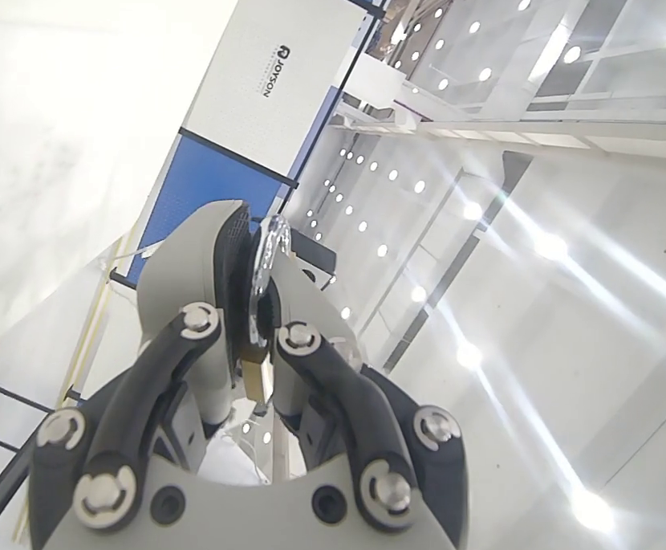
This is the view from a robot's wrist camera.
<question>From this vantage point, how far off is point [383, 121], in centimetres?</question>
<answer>Looks like 1120.9 centimetres.</answer>
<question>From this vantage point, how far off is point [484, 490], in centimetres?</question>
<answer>Looks like 742.8 centimetres.</answer>
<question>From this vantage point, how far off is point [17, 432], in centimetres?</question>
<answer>Looks like 262.3 centimetres.</answer>
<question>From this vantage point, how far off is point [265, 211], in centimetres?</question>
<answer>Looks like 318.8 centimetres.</answer>
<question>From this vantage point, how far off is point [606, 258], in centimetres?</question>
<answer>Looks like 699.7 centimetres.</answer>
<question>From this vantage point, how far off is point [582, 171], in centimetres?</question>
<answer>Looks like 762.6 centimetres.</answer>
